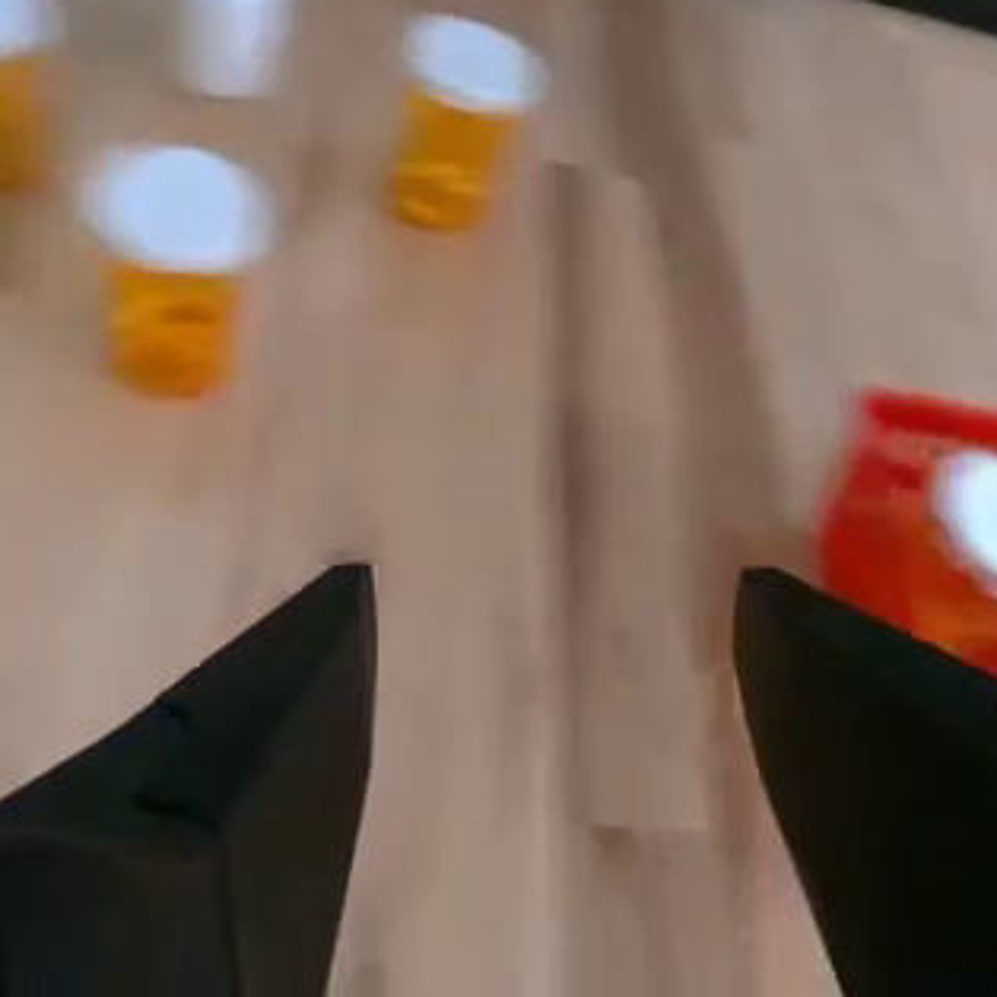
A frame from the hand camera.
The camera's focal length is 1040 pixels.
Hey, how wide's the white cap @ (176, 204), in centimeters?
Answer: 5.0
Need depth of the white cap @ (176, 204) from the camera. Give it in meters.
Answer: 0.286
